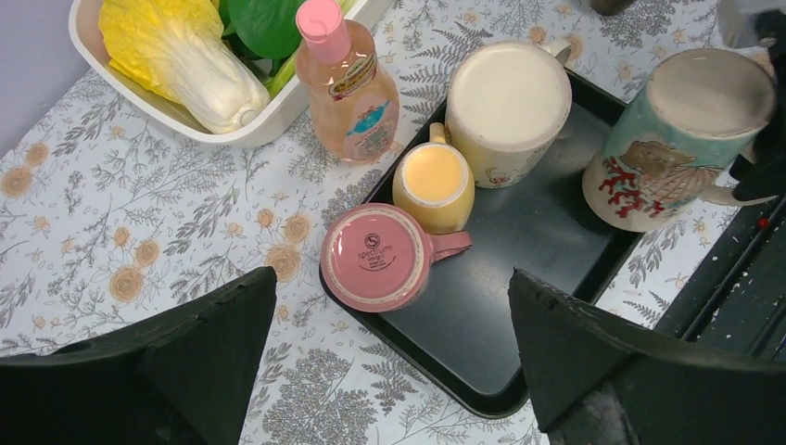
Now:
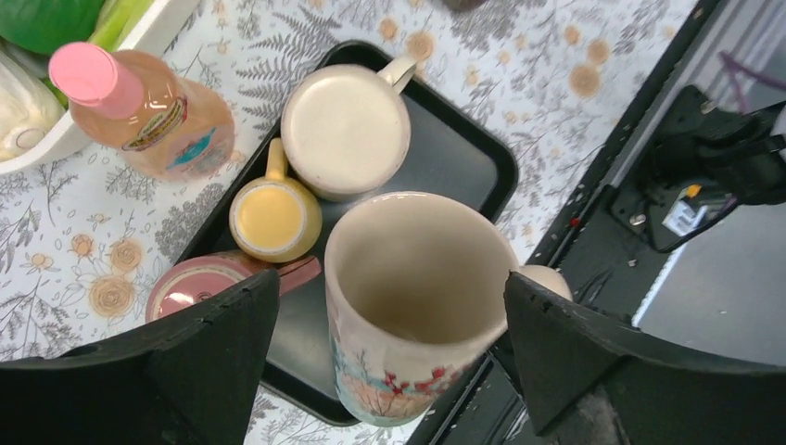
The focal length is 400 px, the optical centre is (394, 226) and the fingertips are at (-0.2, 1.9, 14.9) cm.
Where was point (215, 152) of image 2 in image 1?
[382, 132]
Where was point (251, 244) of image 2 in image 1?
[416, 196]
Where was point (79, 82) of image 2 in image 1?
[315, 23]
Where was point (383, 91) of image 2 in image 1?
[543, 59]
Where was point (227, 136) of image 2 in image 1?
[393, 119]
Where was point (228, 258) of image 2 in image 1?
[394, 206]
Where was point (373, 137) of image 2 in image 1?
[535, 98]
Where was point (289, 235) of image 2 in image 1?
[451, 190]
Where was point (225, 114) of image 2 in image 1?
[395, 95]
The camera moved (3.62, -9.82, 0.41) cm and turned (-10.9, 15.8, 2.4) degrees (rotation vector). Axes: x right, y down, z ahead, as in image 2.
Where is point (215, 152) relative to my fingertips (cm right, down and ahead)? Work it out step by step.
Match in image 1: (382, 132)
Lens distortion: small
With the camera's turn undone = (382, 132) rotated by (10.9, -15.8, -2.4) degrees = (256, 42)
Shift in y = 42 − 152 = -110 px
Pixels from centre = 42 − 226 = -184 px
Depth = (focal length × move down − pixels from centre × move ahead) / shift = (400 × (-9.82) − (-184) × 0.41) / (-110) = (-3928 − (-75.44)) / (-110) = -3852.56 / (-110) = 35.0 cm
Right of the camera ≈ -15.8 cm
Down from the camera ≈ -6.6 cm
From the fingertips = (right, down, depth) − fingertips = (-15.8, -6.6, 35.0) − (-0.2, 1.9, 14.9) = (-15.6, -8.5, 20.1) cm
Would closing now pinch that exact spot? no
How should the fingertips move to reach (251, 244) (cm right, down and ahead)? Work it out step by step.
Match in image 1: (416, 196)
Lens distortion: small
With the camera's turn undone = (416, 196) rotated by (10.9, -15.8, -2.4) degrees = (300, 117)
Shift in y = 117 − 244 = -127 px
Pixels from centre = 117 − 226 = -109 px
Depth = (focal length × move down − pixels from centre × move ahead) / shift = (400 × (-9.82) − (-109) × 0.41) / (-127) = (-3928 − (-44.69)) / (-127) = -3883.31 / (-127) = 30.6 cm
Right of the camera = (x − centre x) × depth / focal length = (251 − 394) × 30.6 / 400 = -10.9 cm
Down from the camera = (y − centre y) × depth / focal length = (244 − 226) × 30.6 / 400 = 1.4 cm
From the fingertips = (right, down, depth) − fingertips = (-10.9, 1.4, 30.6) − (-0.2, 1.9, 14.9) = (-10.7, -0.5, 15.7) cm
Would closing now pinch that exact spot? no
